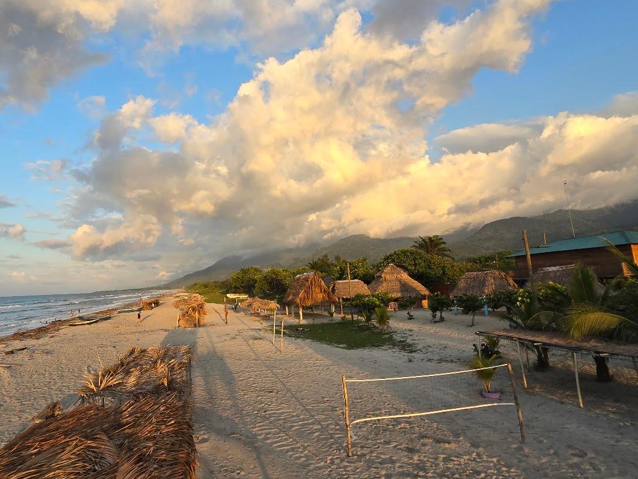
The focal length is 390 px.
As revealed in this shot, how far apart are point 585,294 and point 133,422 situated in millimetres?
10715

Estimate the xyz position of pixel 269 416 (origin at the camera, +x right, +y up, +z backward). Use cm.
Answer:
(-119, -387, -880)

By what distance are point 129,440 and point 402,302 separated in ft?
82.4

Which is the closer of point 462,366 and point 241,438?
point 241,438

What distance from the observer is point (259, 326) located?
2413cm

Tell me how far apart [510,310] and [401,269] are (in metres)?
15.5

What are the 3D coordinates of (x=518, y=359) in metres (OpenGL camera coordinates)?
(6.01, -3.73, -13.63)

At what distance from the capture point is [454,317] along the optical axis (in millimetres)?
23395

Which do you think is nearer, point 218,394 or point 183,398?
point 183,398

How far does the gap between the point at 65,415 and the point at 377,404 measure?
676 cm

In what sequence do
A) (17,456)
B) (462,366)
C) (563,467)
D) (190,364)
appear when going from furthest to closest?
(462,366) > (190,364) > (563,467) > (17,456)

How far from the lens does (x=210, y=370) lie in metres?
12.9

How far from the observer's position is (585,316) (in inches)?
342

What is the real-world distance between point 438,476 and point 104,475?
4.90 meters

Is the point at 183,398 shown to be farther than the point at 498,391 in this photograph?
No

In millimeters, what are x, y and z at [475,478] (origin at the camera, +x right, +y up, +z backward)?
(2182, -3463, -6370)

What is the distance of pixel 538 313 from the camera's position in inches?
421

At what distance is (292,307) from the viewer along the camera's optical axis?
29111mm

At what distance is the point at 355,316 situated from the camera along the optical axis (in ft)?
86.2

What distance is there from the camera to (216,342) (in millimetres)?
18843

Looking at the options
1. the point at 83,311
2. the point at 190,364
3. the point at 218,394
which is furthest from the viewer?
the point at 83,311

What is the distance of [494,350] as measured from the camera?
11751mm

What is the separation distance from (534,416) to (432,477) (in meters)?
3.39
